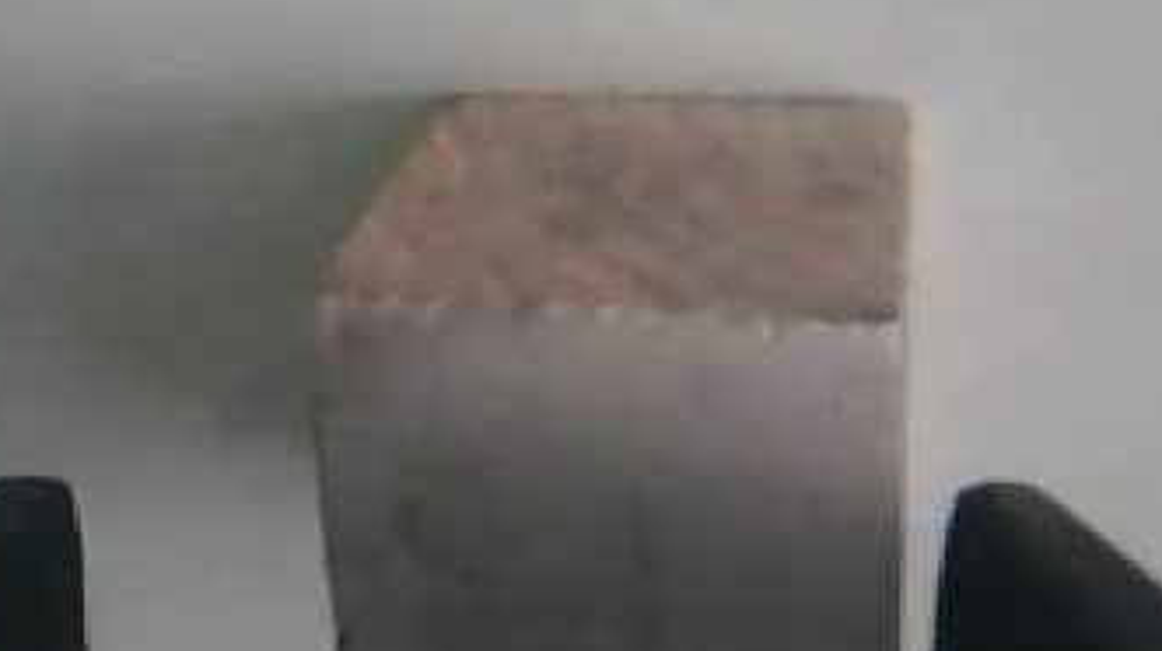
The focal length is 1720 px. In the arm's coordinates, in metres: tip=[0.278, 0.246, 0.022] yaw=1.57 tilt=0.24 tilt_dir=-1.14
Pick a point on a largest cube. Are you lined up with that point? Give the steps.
Largest cube: pixel (617, 337)
Going straight down, the gripper lands at: (529, 614)
Error right in the image ≈ 0.004 m
Error up in the image ≈ 0.023 m
Image right, in the arm's axes = (cos(yaw), sin(yaw)) = (cos(1.57), sin(1.57)) = (0.001, 1.000)
Image up, in the arm's axes = (-sin(yaw), cos(yaw)) = (-1.000, 0.001)
Move = error right × image right + error up × image up = 0.004 × (0.001, 1.000) + 0.023 × (-1.000, 0.001) = (-0.023, 0.004) m
Target = tip + move = (0.278, 0.246) + (-0.023, 0.004) = (0.255, 0.250) m
Length of the move = √((-0.023)² + 0.004²) = 0.023 m
Lined up (within 0.02 m)? 0.023 ≥ 0.02, so no
